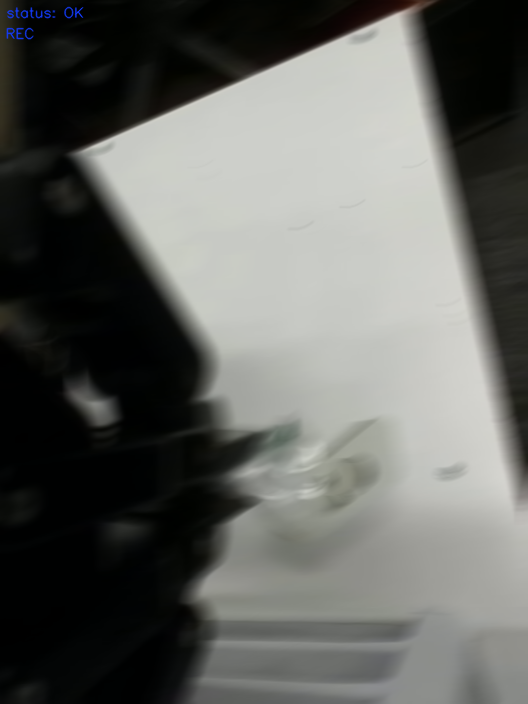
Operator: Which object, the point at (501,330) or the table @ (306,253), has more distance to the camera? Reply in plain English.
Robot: Measured from the camera, the farther of the point at (501,330) and the table @ (306,253) is the point at (501,330).
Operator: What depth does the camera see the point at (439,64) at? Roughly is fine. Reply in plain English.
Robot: From where the picture was taken, the point at (439,64) is about 93 centimetres away.
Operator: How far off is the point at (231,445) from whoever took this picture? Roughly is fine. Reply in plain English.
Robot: From where the picture was taken, the point at (231,445) is about 14 centimetres away.
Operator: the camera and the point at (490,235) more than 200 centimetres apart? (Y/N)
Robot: N
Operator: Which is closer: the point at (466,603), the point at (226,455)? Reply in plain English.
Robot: Comparing how far the point at (466,603) and the point at (226,455) are from the camera, the nearer is the point at (226,455).
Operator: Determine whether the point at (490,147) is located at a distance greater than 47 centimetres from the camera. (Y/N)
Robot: Y
